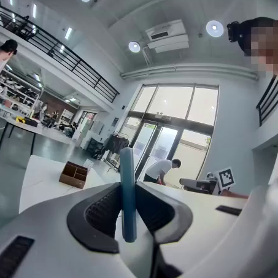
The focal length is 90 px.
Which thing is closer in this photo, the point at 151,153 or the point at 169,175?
the point at 169,175

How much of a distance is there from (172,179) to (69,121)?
286.79 inches

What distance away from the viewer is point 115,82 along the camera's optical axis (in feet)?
15.057

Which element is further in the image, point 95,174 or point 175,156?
point 175,156

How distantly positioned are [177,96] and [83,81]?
12.716ft

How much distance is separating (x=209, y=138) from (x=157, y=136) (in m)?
1.693

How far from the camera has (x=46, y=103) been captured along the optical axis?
424.4 centimetres

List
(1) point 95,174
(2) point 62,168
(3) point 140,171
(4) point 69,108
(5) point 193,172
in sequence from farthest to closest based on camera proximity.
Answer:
1. (4) point 69,108
2. (3) point 140,171
3. (5) point 193,172
4. (1) point 95,174
5. (2) point 62,168

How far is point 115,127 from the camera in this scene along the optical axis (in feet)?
13.549

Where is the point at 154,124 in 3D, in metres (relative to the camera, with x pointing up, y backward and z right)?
(0.540, -3.549, 0.617)

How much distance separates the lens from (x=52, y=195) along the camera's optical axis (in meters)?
0.345

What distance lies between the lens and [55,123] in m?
5.034

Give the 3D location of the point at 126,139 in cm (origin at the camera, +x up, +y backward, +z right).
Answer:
(0.0, -344.2, -47.9)

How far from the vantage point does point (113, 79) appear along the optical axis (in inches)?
175.81

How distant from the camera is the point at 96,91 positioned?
369.3cm

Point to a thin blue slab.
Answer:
(127, 195)

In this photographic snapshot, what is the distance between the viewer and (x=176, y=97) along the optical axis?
3.450m

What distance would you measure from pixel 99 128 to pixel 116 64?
3.674 metres
